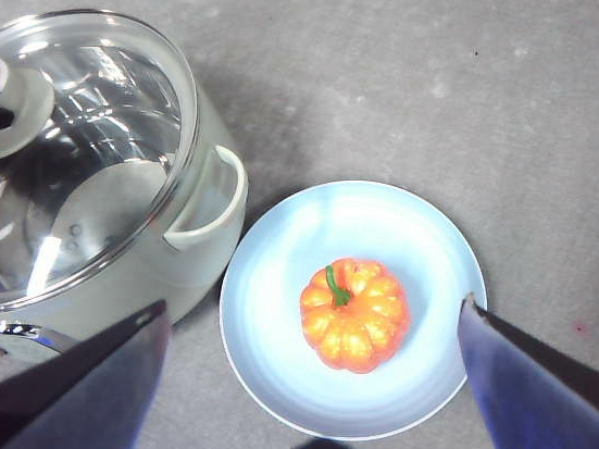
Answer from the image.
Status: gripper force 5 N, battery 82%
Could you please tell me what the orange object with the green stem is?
It is a small pumpkin, possibly a decorative one.
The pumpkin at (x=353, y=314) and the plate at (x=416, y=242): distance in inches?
4.0
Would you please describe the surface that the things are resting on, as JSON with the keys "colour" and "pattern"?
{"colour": "grey", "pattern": "mostly plain, slightly mottled"}
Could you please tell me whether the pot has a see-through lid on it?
Yes, the pot has a see-through lid on it.
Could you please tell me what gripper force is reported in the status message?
5 N
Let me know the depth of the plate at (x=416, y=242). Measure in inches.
15.6
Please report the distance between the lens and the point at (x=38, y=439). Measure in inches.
3.1
